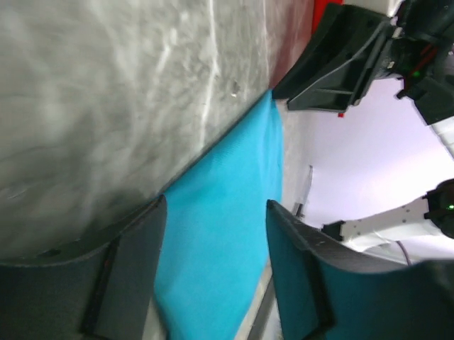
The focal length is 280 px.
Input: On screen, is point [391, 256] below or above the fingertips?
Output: below
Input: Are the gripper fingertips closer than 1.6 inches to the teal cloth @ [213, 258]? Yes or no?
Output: no
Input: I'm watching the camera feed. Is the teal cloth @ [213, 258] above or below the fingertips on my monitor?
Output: below
